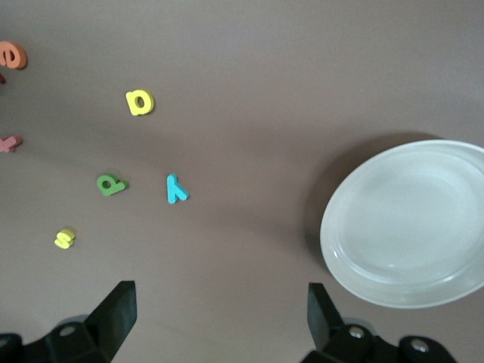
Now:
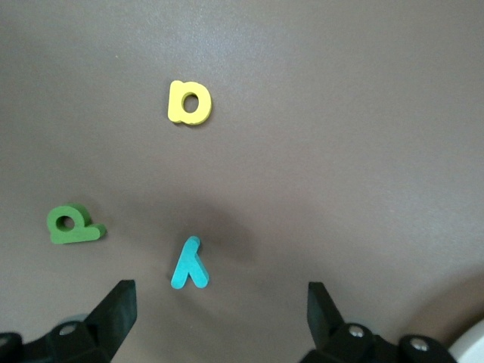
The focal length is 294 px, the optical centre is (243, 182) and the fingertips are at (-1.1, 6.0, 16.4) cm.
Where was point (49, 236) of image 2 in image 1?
[101, 193]
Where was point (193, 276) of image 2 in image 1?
[178, 195]
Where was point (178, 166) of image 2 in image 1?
[149, 138]
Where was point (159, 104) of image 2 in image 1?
[124, 108]
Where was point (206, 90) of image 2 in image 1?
[145, 92]
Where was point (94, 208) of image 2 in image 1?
[118, 172]
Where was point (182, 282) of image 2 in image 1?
[174, 199]
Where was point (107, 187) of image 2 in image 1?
[119, 160]
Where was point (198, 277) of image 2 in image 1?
[181, 195]
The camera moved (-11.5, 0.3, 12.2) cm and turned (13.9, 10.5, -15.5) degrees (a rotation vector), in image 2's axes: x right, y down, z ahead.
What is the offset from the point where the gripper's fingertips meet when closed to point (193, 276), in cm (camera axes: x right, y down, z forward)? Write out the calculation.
In image 1: (178, 195)
Lens distortion: small
With the camera's turn undone = (178, 195) rotated by (-13.9, -10.5, 15.5) degrees = (104, 243)
Disparity in x = 104 - 193 = -89 px
Pixels from centre = 104 - 243 = -139 px
Depth = (focal length * move right - pixels from centre * move ahead) / disparity = (294 * (-11.5) - (-139) * 12.2) / (-89) = (-3381 - (-1695.8)) / (-89) = -1685.2 / (-89) = 18.9 cm
Right of the camera = (x - centre x) * depth / focal length = (193 - 243) * 18.9 / 294 = -3.2 cm
Down from the camera = (y - centre y) * depth / focal length = (276 - 182) * 18.9 / 294 = 6.0 cm
From the fingertips = (right, down, depth) - fingertips = (-3.2, 6.0, 18.9) - (-1.1, 6.0, 16.4) = (-2.1, 0.0, 2.5) cm
Between the fingers? no
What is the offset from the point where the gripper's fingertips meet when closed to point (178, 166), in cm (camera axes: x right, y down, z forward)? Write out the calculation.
In image 1: (149, 138)
Lens distortion: small
With the camera's turn undone = (149, 138) rotated by (-13.9, -10.5, 15.5) degrees = (95, 176)
Disparity in x = 95 - 178 = -83 px
Pixels from centre = 95 - 243 = -148 px
Depth = (focal length * move right - pixels from centre * move ahead) / disparity = (294 * (-11.5) - (-148) * 12.2) / (-83) = (-3381 - (-1805.6)) / (-83) = -1575.4 / (-83) = 19.0 cm
Right of the camera = (x - centre x) * depth / focal length = (178 - 243) * 19.0 / 294 = -4.2 cm
Down from the camera = (y - centre y) * depth / focal length = (166 - 182) * 19.0 / 294 = -1.0 cm
From the fingertips = (right, down, depth) - fingertips = (-4.2, -1.0, 19.0) - (-1.1, 6.0, 16.4) = (-3.1, -7.0, 2.6) cm
Between the fingers? no
